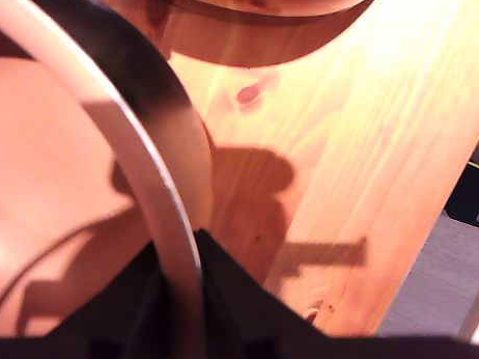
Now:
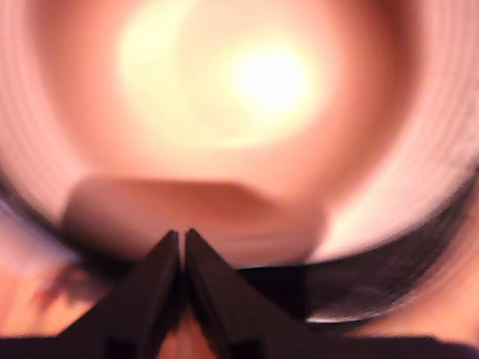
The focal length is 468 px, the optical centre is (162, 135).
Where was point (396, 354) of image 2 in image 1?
on the gripper
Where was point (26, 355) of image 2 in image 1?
on the gripper
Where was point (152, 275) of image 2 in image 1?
on the gripper
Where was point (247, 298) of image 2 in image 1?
on the gripper
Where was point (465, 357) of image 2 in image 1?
on the gripper
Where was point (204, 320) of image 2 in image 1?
on the gripper
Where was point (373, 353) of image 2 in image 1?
on the gripper
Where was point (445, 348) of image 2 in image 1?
on the gripper
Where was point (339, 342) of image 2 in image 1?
on the gripper
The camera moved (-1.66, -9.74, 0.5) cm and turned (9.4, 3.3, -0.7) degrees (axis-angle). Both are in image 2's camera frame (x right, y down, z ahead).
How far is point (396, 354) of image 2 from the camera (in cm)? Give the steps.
In image 1: it moves with the camera, so can't triangulate
Depth by eye ~ 5.4 cm
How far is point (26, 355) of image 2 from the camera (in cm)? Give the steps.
In image 1: it moves with the camera, so can't triangulate
Depth by eye ~ 5.7 cm
